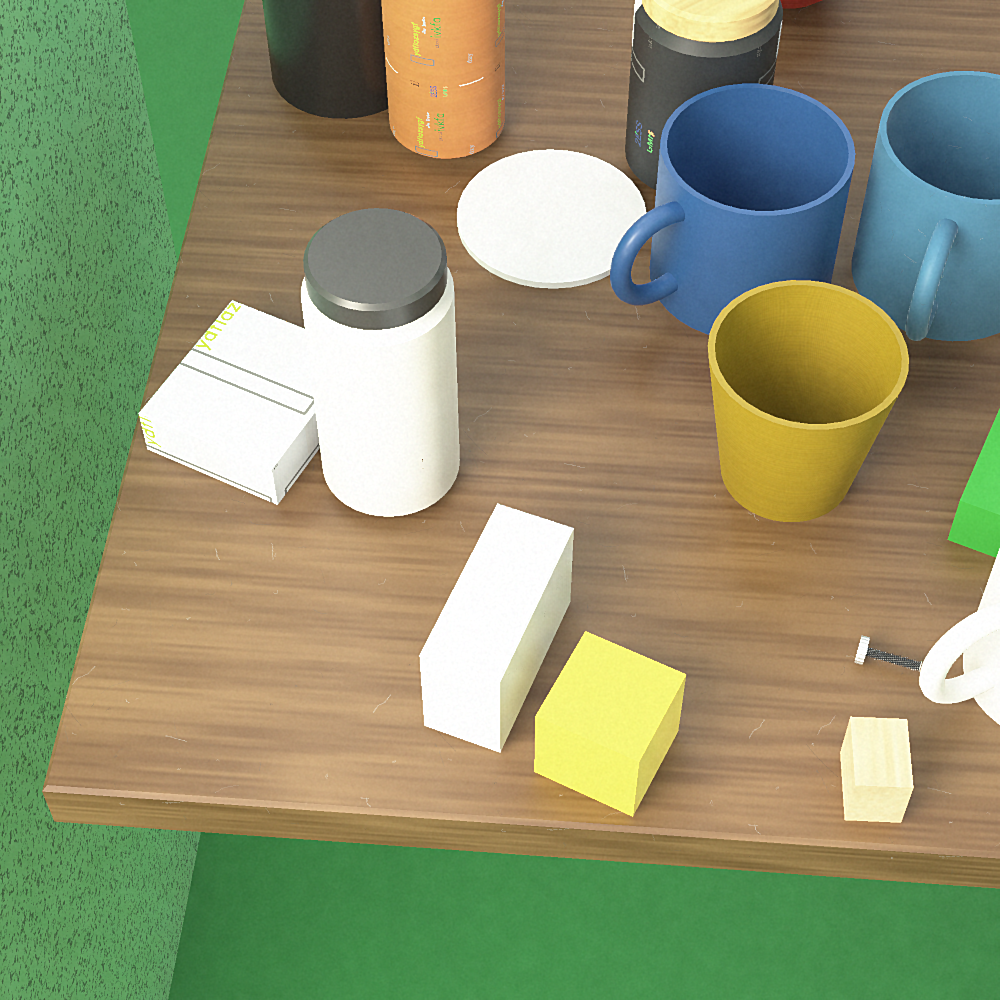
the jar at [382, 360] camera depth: 75.1 cm
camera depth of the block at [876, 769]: 73.0 cm
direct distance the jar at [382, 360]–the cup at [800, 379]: 21.0 cm
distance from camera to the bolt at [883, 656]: 78.6 cm
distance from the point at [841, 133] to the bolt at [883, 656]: 25.3 cm
